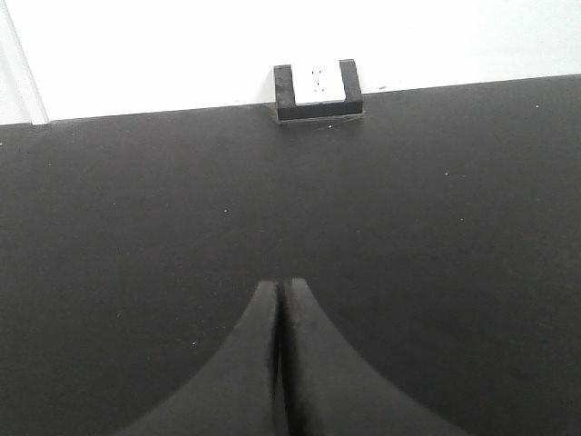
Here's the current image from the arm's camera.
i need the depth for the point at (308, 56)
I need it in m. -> 0.796
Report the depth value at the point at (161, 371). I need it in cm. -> 36.4
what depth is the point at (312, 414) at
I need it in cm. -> 6.3
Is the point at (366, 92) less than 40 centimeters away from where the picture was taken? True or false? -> False
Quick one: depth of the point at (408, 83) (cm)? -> 83.4
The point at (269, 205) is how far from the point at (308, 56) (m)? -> 0.363
